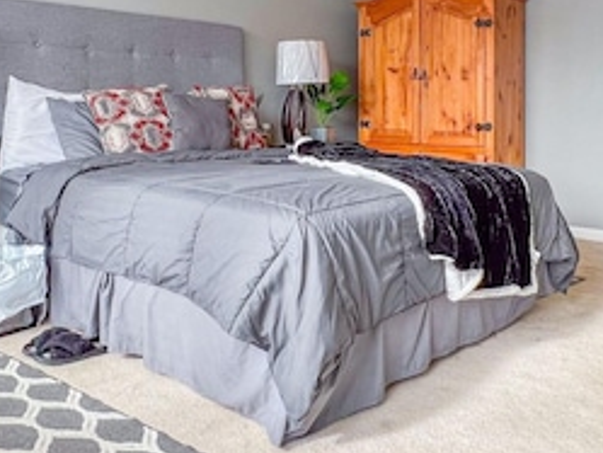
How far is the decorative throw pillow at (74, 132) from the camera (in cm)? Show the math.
Edges: (64, 98), (86, 158)
Real size ≈ 29.5 cm
Apparent size = √((86 - 64)² + (158 - 98)²) = 64 px
Focal length ≈ 690 px
Distance = focal length · real size / apparent size = 690 · 29.5 / 64 = 318.0 cm
